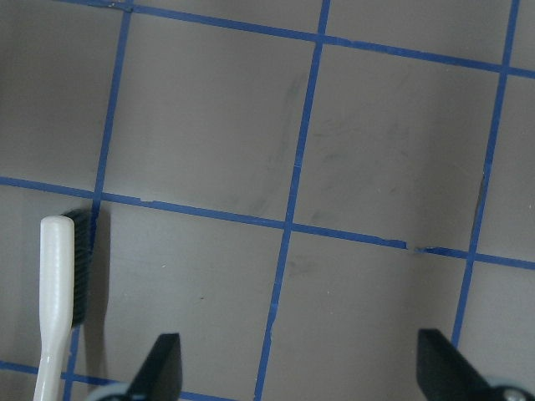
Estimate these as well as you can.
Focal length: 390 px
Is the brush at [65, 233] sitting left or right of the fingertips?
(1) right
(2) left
(2)
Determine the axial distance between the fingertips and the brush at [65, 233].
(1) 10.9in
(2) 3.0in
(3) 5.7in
(1)
